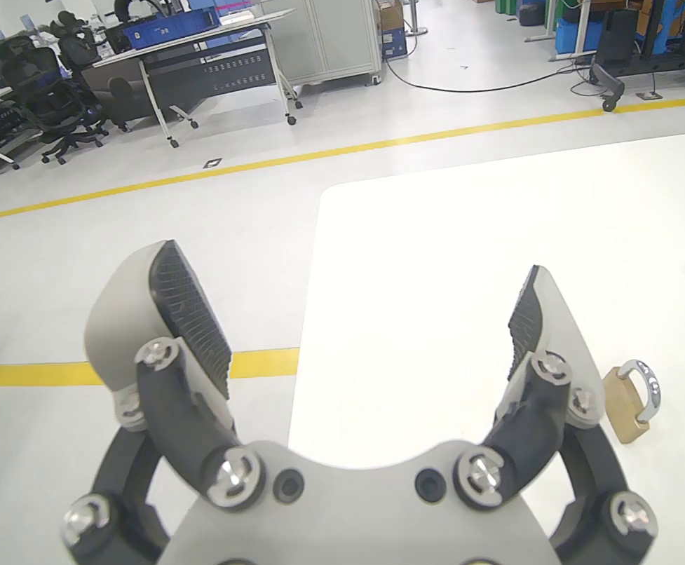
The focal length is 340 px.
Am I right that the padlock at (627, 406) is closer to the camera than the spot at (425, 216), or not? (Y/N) Y
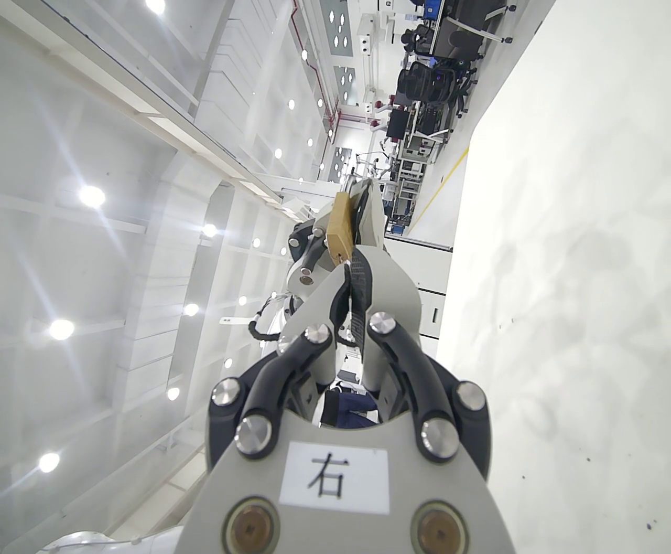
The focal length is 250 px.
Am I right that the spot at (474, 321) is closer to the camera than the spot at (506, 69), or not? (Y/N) Y
